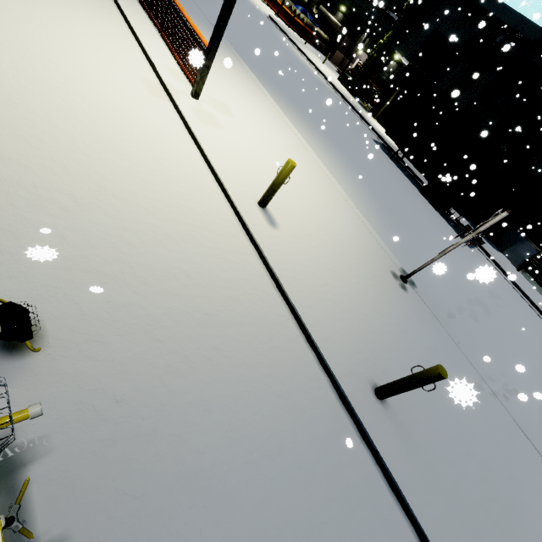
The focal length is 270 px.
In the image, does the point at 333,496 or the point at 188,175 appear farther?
the point at 188,175

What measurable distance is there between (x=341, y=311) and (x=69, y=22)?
895 cm

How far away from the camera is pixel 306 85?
19000 millimetres

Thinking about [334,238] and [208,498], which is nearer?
[208,498]

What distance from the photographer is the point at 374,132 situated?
76.8 feet

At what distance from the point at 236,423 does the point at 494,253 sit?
79.5 feet

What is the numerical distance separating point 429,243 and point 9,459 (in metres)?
14.7

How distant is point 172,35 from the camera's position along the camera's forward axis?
8.09 metres

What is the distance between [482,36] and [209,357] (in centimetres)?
3045

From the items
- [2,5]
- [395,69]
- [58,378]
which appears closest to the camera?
[58,378]

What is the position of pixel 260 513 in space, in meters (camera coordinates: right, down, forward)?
(-0.11, 2.49, 2.78)

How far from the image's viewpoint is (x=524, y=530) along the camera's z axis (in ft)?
15.2

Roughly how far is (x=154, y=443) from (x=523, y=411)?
34.0 ft

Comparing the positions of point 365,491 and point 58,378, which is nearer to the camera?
point 58,378

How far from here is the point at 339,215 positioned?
8078mm

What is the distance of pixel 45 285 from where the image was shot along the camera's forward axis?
2.90m

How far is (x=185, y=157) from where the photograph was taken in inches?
224

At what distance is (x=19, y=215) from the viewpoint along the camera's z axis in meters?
3.17

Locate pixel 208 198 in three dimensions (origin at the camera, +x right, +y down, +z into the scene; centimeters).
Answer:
(-122, -142, 532)

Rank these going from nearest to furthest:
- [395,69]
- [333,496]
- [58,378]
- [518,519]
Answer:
[58,378] → [333,496] → [518,519] → [395,69]

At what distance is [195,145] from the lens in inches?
244

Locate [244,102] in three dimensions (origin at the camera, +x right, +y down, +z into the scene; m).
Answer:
(-0.90, -5.69, 9.17)

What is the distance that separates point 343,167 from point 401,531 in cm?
1202
